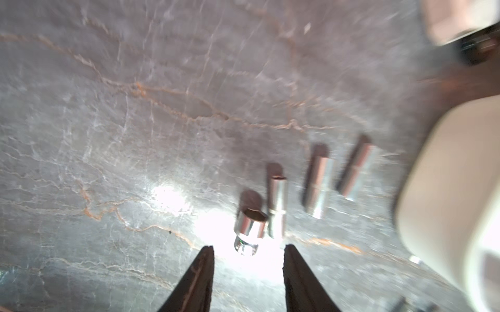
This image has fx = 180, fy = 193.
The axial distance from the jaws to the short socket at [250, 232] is 34 millimetres.
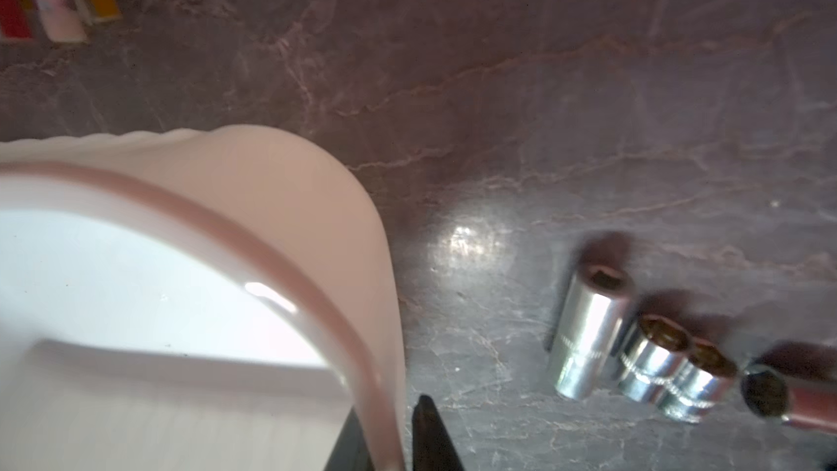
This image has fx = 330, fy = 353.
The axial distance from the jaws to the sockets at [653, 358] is 19 millimetres.
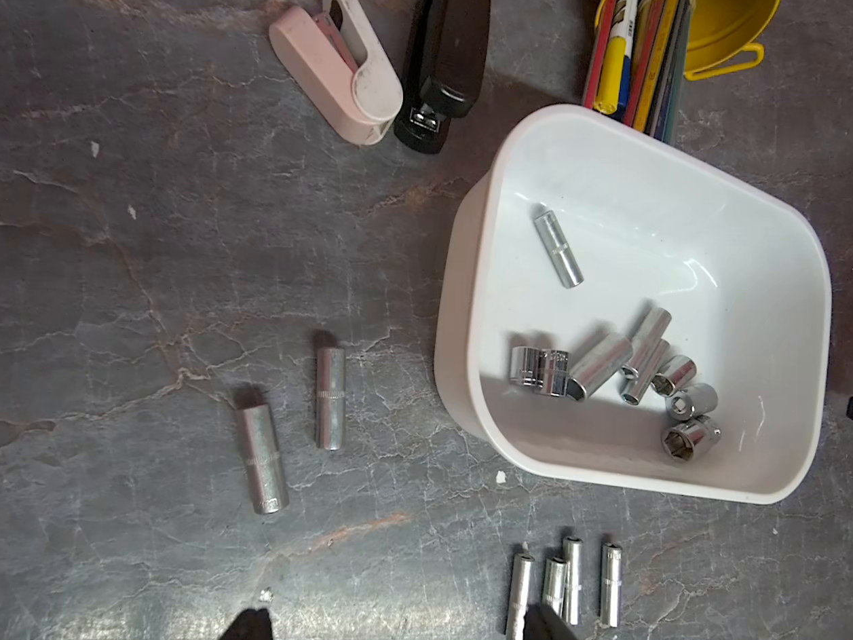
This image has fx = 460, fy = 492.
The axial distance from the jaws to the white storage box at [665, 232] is 240 millimetres.
